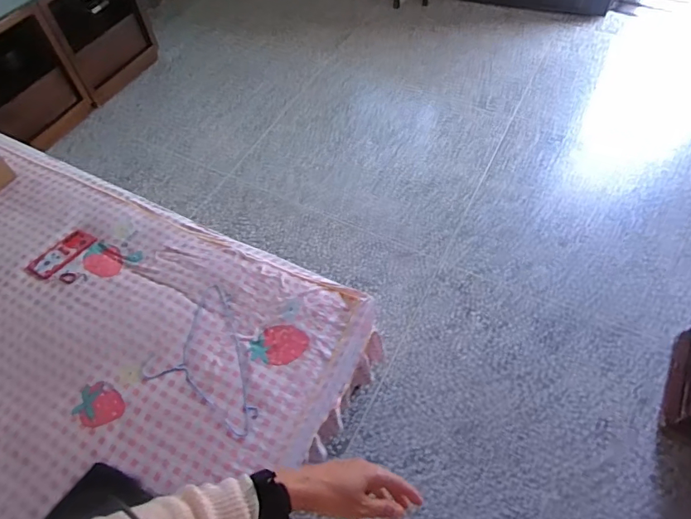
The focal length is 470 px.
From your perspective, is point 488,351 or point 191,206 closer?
point 488,351

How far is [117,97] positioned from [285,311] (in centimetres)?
203.3

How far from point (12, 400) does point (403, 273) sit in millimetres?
1265

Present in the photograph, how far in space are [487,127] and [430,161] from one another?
1.150 ft

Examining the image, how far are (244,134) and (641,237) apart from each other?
1.811 metres

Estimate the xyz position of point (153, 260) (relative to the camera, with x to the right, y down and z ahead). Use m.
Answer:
(-0.535, 0.003, 1.321)

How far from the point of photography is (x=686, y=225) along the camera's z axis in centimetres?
189.1

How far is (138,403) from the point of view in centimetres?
106.0

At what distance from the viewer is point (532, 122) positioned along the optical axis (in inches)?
89.43

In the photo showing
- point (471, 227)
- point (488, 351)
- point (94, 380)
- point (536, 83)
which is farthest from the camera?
point (536, 83)

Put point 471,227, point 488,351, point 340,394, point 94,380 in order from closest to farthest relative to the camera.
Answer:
point 94,380, point 340,394, point 488,351, point 471,227

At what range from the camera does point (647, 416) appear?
4.817ft

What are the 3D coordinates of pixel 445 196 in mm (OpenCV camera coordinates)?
(432, -274, 2049)

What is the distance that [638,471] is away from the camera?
4.525 ft

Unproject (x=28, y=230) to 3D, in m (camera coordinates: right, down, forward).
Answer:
(-0.983, -0.091, 1.468)

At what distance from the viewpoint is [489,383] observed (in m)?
1.564

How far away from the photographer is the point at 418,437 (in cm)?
148.3

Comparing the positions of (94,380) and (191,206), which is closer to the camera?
(94,380)

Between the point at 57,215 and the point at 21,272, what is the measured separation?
0.225 metres

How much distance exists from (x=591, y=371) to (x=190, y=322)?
1.285 m

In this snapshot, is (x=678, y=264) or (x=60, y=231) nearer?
(x=60, y=231)

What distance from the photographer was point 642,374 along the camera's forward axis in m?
1.561

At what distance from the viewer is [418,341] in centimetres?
166.8
